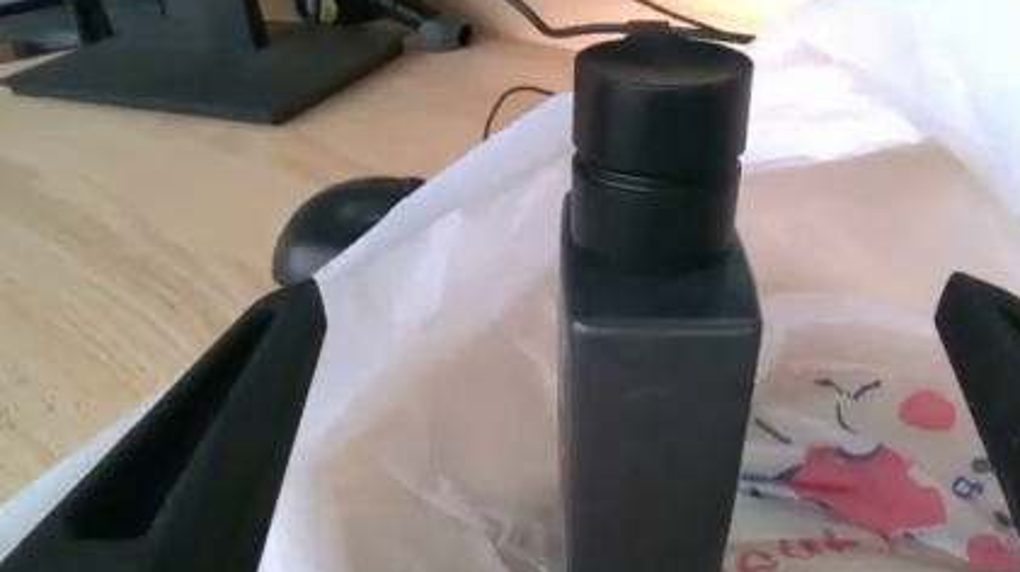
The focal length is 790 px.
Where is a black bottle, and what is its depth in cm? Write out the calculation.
Pixel: (660, 299)
Opposite edges: (563, 349), (757, 352)
Size in the image = sqrt((757 - 563)^2 + (352 - 349)^2) = 194 px
True size: about 3.4 cm
Depth = focal length * true size / size in the image = 790 * 3.4 / 194 = 13.8 cm
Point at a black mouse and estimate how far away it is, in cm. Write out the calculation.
Pixel: (347, 209)
Opposite edges: (272, 268), (382, 178)
Size in the image = sqrt((382 - 272)^2 + (268 - 178)^2) = 142 px
True size: about 5.9 cm
Depth = focal length * true size / size in the image = 790 * 5.9 / 142 = 32.8 cm
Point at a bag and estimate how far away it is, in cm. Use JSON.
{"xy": [994, 112], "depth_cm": 17.7}
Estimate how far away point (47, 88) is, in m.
0.51
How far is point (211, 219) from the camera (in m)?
0.38
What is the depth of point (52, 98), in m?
0.51
